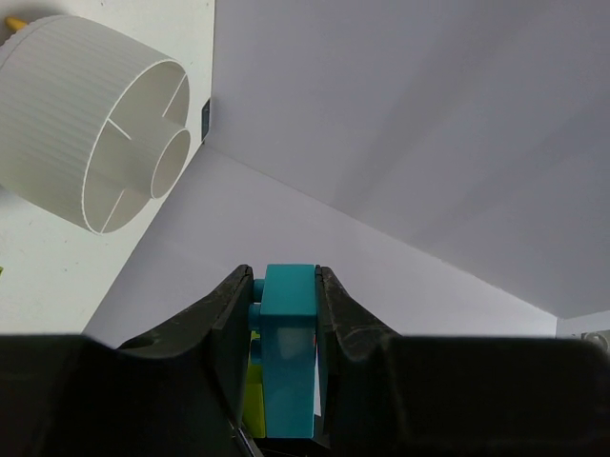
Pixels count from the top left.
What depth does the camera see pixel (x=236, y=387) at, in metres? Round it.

~0.10m

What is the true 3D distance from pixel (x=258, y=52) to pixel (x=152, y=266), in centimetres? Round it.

~45cm

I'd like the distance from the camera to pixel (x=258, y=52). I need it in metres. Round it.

~0.58m

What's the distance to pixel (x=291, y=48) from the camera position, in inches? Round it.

~22in

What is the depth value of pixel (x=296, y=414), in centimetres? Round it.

~14cm

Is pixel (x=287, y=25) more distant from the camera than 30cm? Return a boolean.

True

